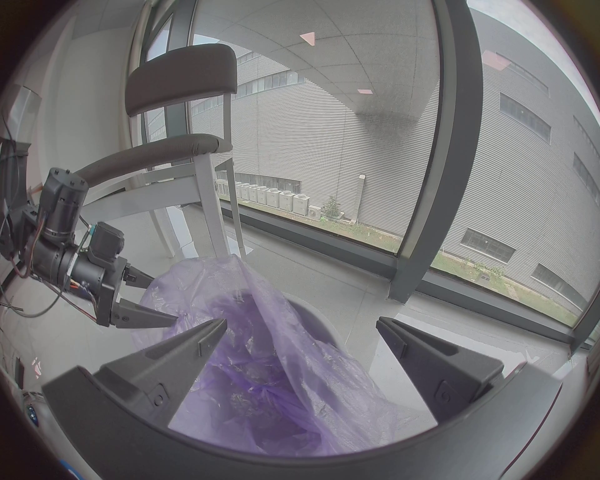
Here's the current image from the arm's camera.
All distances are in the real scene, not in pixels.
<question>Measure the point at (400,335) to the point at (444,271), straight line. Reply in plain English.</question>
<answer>The Euclidean distance from the point at (400,335) to the point at (444,271) measures 25.4 inches.</answer>
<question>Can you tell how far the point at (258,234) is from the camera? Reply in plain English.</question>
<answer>The depth at the point at (258,234) is 31.3 inches.</answer>
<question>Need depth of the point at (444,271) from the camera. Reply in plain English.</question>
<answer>In this image, the depth of the point at (444,271) is roughly 18.8 inches.</answer>
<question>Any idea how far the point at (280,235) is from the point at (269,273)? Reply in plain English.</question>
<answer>The point at (269,273) lies at a distance from the point at (280,235) of about 9.1 inches.</answer>
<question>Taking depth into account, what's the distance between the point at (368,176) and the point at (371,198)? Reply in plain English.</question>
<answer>The point at (368,176) and the point at (371,198) sit about 3.2 inches from each other.</answer>
